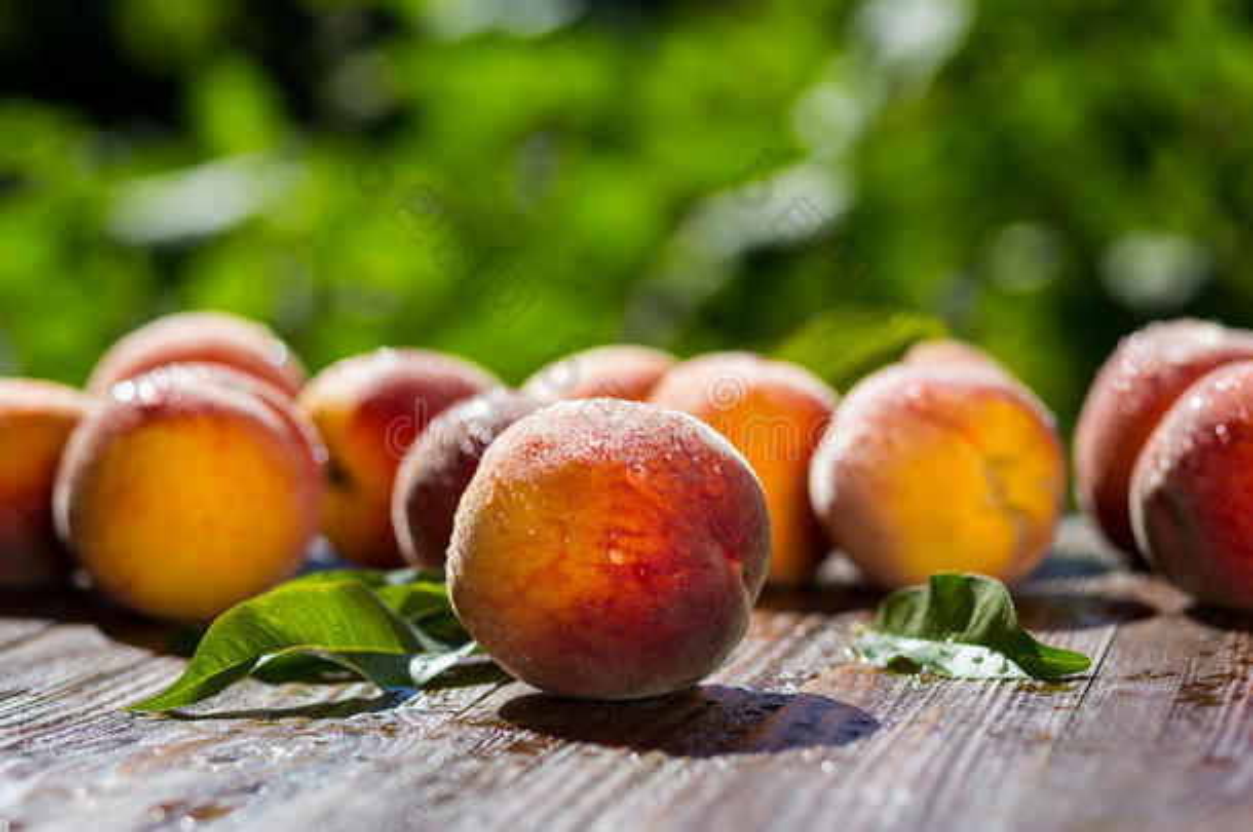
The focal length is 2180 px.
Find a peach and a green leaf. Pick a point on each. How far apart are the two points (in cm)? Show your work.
Peach: pixel (609, 551), depth ≈ 48.3 cm
Green leaf: pixel (327, 635), depth ≈ 51.4 cm
Gap in the image plane ≈ 7.0 cm
Depth gap = 51.4 − 48.3 = 3.1 cm
Total distance = √(gap in the image plane² + depth gap²) = √(7.0² + 3.1²) = 7.7 cm
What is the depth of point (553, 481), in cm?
49.1
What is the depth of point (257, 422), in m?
0.610
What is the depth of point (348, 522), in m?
0.677
